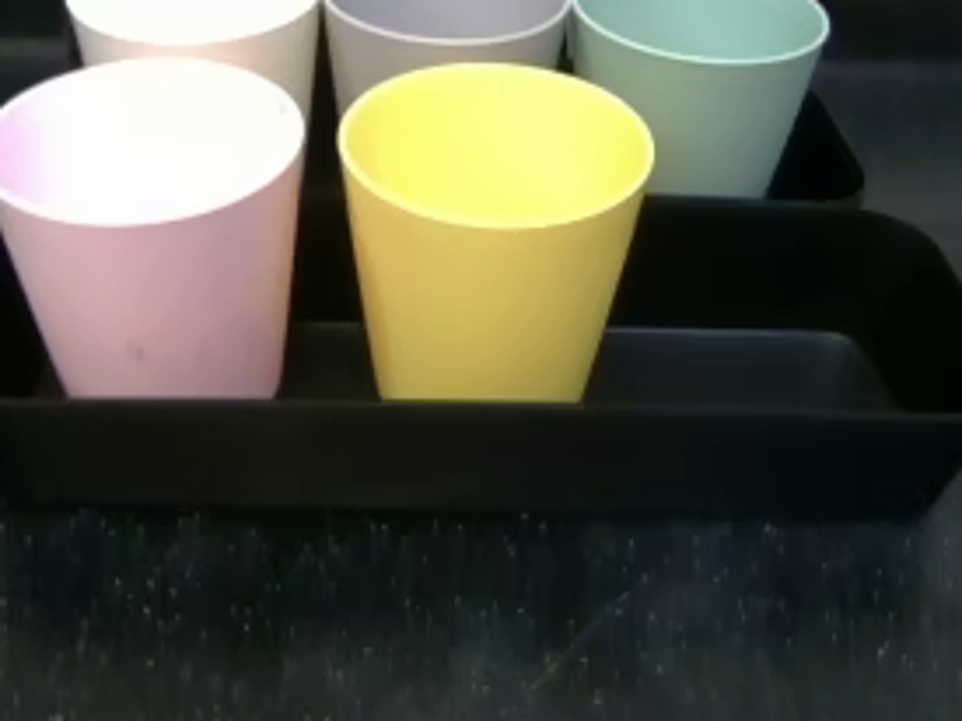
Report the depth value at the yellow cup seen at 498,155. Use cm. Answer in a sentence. It's 30.1 cm away.
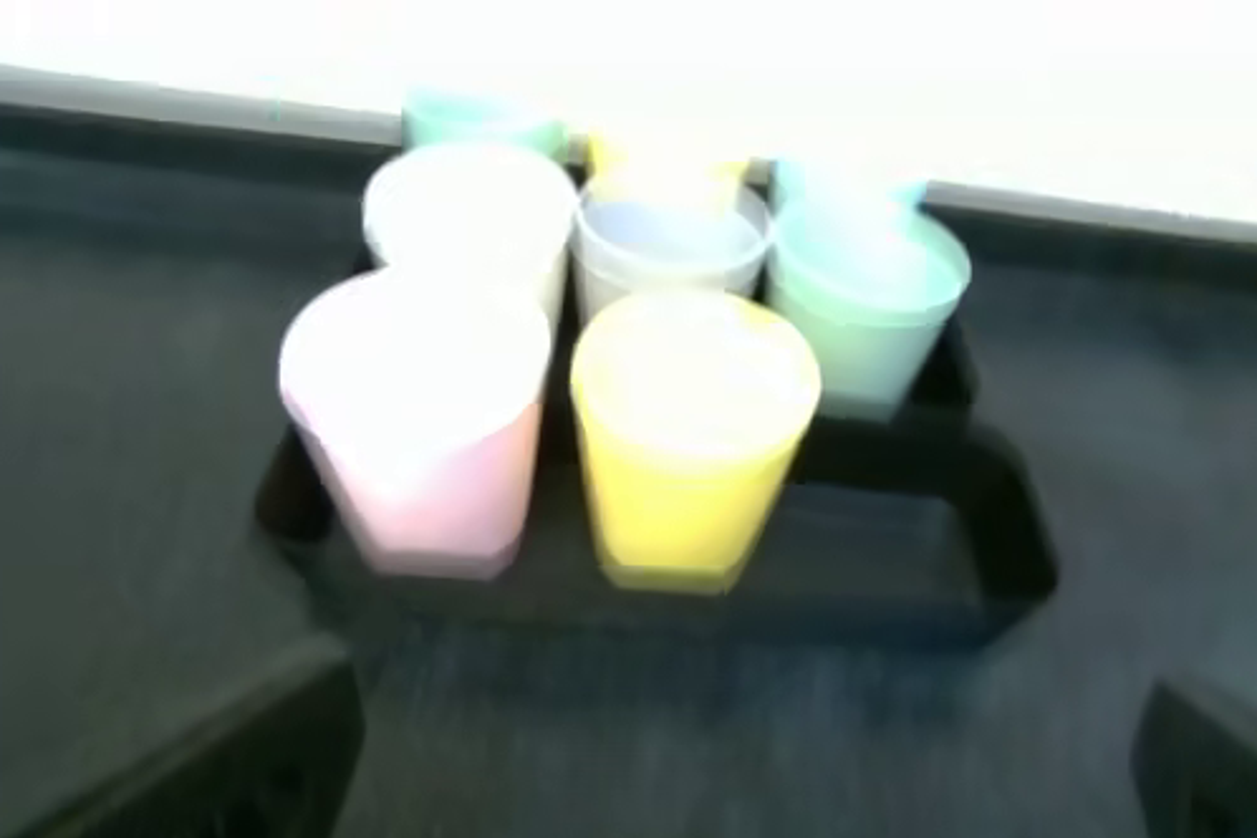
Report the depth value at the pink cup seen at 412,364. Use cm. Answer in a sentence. It's 26.8 cm away.
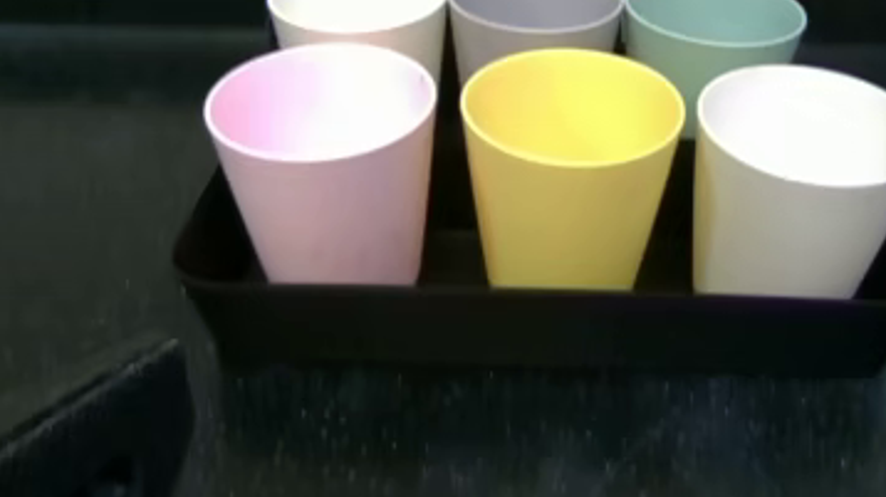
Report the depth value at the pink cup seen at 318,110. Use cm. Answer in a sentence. It's 29.4 cm away.
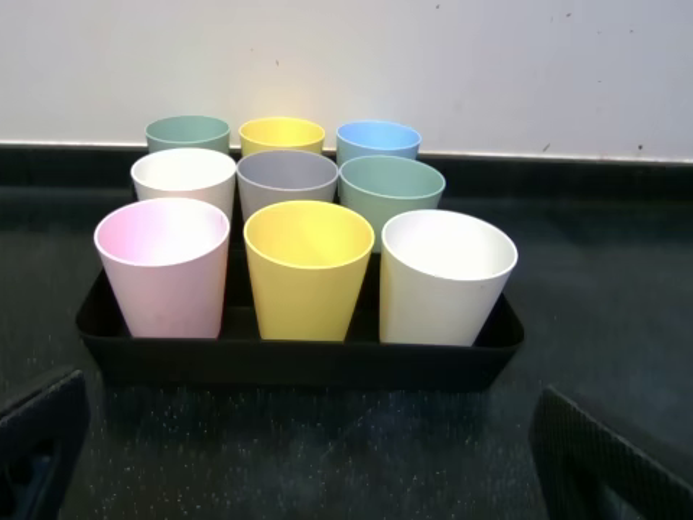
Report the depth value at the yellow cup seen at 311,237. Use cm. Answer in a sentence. It's 30.1 cm away.
